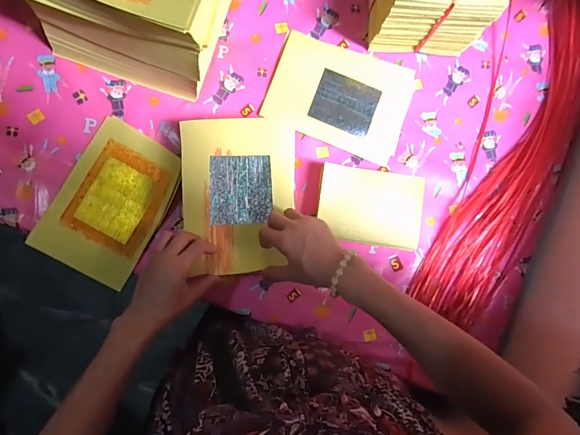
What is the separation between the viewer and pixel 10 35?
1.763 ft

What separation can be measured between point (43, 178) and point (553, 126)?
84.7cm

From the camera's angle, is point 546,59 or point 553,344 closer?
point 553,344

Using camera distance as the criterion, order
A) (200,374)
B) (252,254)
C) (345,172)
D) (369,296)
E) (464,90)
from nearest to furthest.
(369,296) → (200,374) → (252,254) → (345,172) → (464,90)

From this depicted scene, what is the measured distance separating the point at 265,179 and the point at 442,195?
0.309 metres

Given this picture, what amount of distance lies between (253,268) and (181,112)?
0.918ft

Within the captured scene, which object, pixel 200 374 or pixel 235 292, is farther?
pixel 235 292

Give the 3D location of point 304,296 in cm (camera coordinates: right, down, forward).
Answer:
(2.4, 12.9, 57.6)

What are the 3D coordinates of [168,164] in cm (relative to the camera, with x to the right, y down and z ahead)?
(-19.1, -8.3, 55.2)

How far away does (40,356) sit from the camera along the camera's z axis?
47.00 inches

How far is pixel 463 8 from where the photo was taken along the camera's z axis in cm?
49.5

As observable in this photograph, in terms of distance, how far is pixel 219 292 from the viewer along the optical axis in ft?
1.835

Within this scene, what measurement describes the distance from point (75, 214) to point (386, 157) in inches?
19.90

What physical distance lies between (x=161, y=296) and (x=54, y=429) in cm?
15.5

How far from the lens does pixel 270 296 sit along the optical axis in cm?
56.9

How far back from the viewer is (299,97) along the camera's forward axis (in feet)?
1.925

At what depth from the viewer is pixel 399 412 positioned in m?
0.318

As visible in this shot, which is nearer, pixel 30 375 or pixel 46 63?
pixel 46 63

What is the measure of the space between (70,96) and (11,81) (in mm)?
87

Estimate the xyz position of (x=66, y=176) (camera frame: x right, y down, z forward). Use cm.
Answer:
(-34.7, -6.3, 54.6)

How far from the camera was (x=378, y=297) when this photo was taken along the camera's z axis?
38.7 cm

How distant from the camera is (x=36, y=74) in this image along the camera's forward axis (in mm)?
542

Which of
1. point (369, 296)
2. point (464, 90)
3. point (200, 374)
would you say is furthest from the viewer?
point (464, 90)
